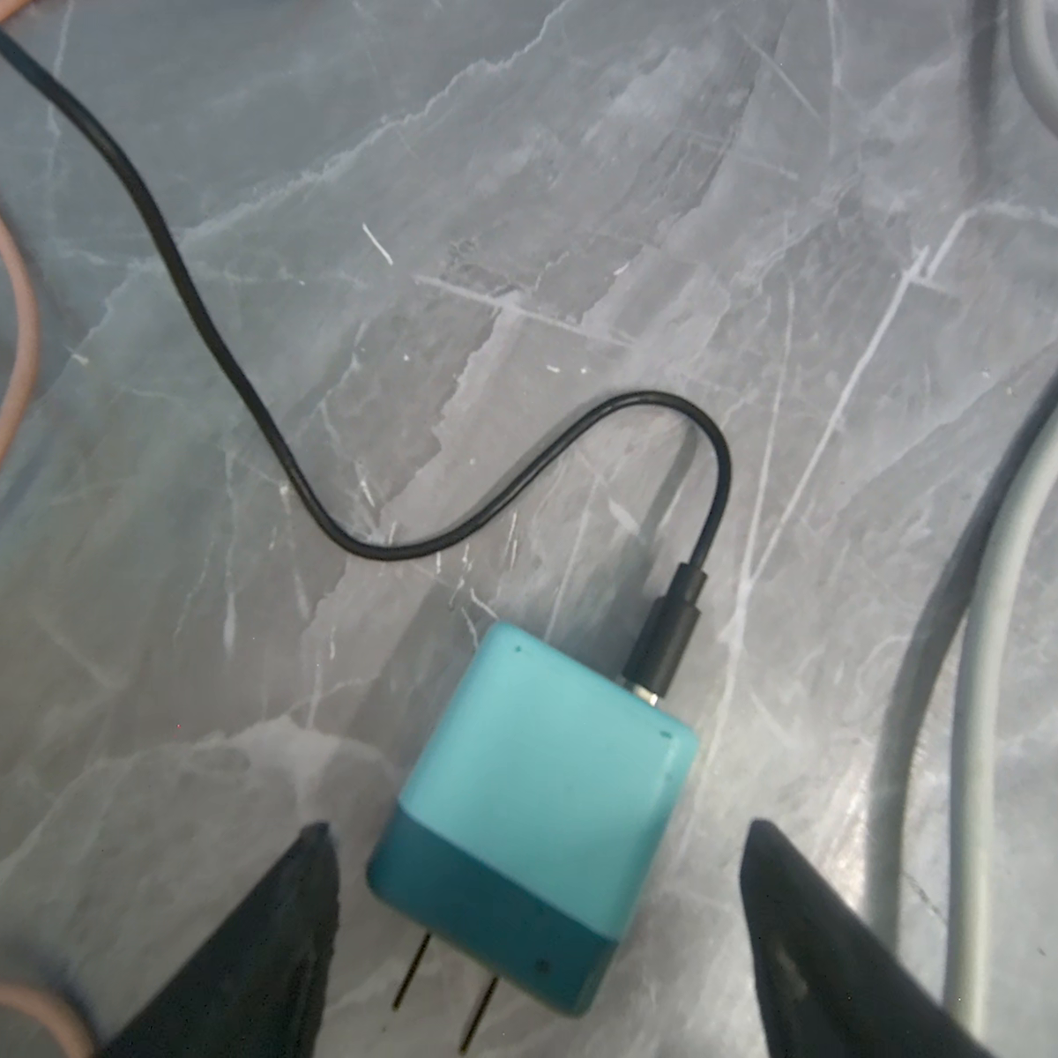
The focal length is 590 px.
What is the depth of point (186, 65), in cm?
14.6
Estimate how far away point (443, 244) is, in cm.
13.9
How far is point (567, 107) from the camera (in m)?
0.145
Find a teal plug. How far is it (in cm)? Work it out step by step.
Position in the image: (541, 750)
Edges: (420, 755), (645, 878)
Span in pixels = sqrt((645 - 420)^2 + (878 - 755)^2) = 256 px
True span: about 4.0 cm
Distance from the camera = focal length * true span / span in pixels = 590 * 4.0 / 256 = 9.2 cm
